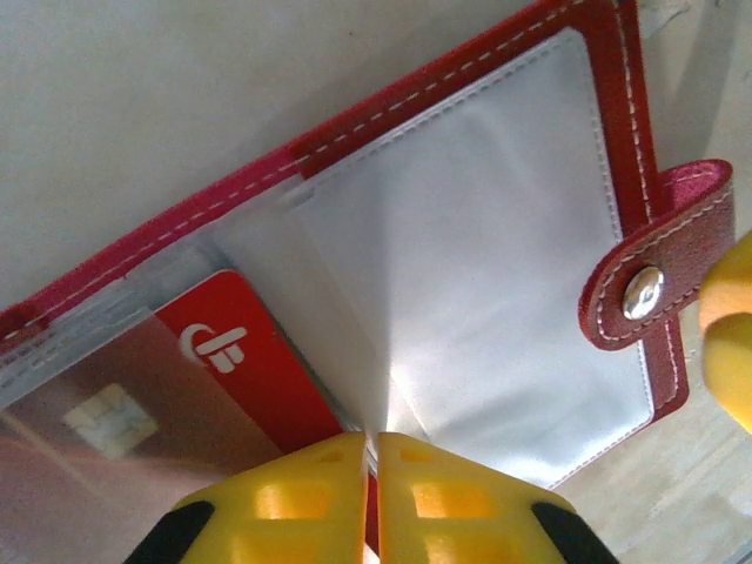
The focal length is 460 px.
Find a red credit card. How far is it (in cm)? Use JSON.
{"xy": [241, 370], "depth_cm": 8.0}
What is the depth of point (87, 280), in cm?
6.9
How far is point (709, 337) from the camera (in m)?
0.06
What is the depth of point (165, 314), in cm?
7.3
